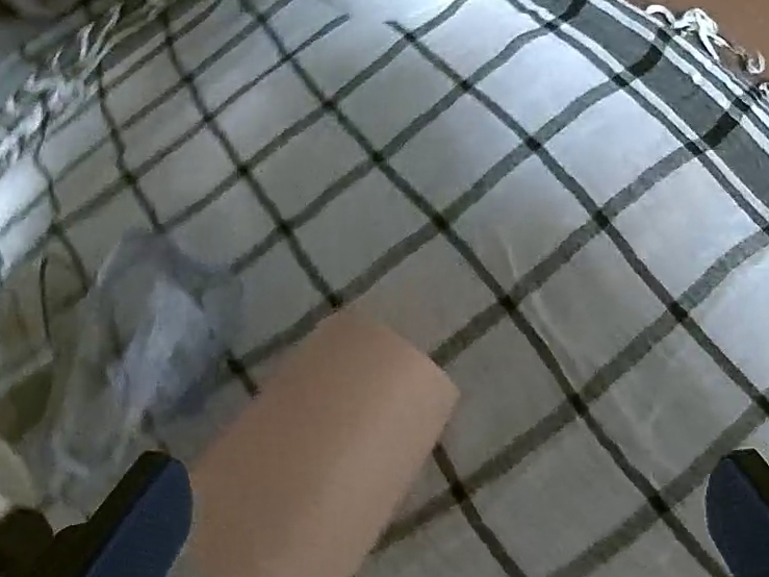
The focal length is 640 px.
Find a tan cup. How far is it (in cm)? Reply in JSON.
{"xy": [308, 476], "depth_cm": 20.4}
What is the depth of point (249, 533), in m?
0.193
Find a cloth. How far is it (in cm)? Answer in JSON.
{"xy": [648, 274], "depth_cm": 27.0}
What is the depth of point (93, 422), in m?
0.233
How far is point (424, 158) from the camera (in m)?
0.322
